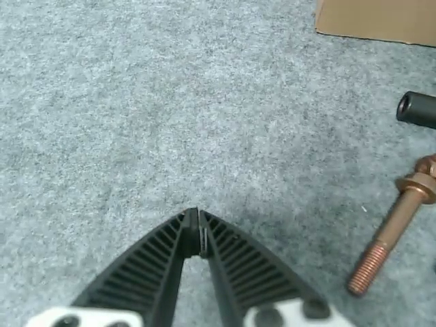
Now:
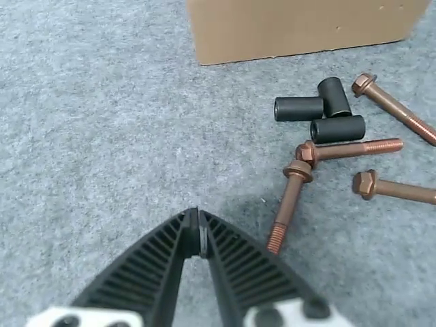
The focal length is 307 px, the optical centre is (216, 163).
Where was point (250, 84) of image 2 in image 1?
[373, 69]
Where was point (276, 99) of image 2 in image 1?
[409, 93]
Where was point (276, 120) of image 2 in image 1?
[398, 118]
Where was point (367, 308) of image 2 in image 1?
out of view
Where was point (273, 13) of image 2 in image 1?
out of view
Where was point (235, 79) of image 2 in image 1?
[355, 58]
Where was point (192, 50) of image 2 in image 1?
[310, 12]
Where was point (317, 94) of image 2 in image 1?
out of view
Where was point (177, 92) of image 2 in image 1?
[283, 56]
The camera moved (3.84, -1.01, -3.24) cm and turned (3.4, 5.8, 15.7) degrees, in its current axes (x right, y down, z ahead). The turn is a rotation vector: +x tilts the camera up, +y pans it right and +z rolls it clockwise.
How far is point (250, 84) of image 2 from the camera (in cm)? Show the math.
Match in image 1: (373, 69)
Lens distortion: small
Corrected for the turn = (373, 69) rotated by (-3.4, -5.8, -15.7) degrees = (307, 59)
Parallax in x = 307 - 250 = 57 px
Pixels from centre = 307 - 216 = 91 px
Depth = (focal length · move right - pixels from centre · move ahead) / parallax = (307 · 3.84 - 91 · (-3.24)) / 57 = (1178.88 - (-294.84)) / 57 = 1473.72 / 57 = 25.9 cm
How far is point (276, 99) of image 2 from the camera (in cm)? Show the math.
Match in image 1: (409, 93)
Lens distortion: small
Corrected for the turn = (409, 93) rotated by (-3.4, -5.8, -15.7) degrees = (344, 73)
Parallax in x = 344 - 276 = 68 px
Pixels from centre = 344 - 216 = 128 px
Depth = (focal length · move right - pixels from centre · move ahead) / parallax = (307 · 3.84 - 128 · (-3.24)) / 68 = (1178.88 - (-414.72)) / 68 = 1593.6 / 68 = 23.4 cm
